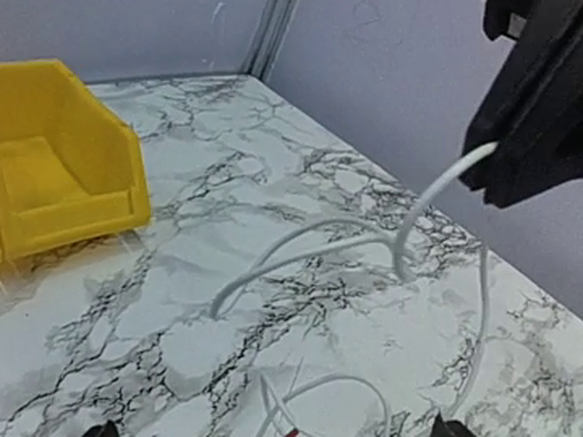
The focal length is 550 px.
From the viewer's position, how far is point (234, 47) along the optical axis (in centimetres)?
78.3

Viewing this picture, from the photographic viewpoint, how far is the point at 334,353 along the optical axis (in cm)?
39.8

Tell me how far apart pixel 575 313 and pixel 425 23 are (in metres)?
0.414

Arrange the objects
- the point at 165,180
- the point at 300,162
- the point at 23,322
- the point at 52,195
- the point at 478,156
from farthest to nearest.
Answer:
the point at 300,162
the point at 165,180
the point at 52,195
the point at 23,322
the point at 478,156

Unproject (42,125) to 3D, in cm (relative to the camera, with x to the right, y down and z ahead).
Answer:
(-23.0, -8.3, 46.6)

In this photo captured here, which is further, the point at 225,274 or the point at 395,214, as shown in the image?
the point at 395,214

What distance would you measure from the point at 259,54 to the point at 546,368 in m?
0.604

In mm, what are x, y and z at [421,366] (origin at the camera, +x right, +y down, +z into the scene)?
(103, 118, 418)

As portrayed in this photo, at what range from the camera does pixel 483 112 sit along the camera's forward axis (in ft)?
0.312

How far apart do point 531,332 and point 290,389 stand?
282 mm

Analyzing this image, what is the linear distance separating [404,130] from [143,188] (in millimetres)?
424

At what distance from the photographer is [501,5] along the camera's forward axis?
0.162m

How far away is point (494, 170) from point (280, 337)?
0.315 metres

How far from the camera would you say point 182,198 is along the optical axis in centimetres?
48.6

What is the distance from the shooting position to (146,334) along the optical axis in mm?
350

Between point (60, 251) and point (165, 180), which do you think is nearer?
point (60, 251)

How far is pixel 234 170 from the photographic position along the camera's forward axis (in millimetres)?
557

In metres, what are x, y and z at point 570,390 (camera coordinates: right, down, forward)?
(0.260, 0.165, 0.451)

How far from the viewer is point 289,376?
1.198ft

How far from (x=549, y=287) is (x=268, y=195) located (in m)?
0.374

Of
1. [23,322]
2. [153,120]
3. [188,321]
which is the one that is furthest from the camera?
[153,120]

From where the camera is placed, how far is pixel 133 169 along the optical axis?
0.390 m

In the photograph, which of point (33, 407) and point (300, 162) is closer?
point (33, 407)
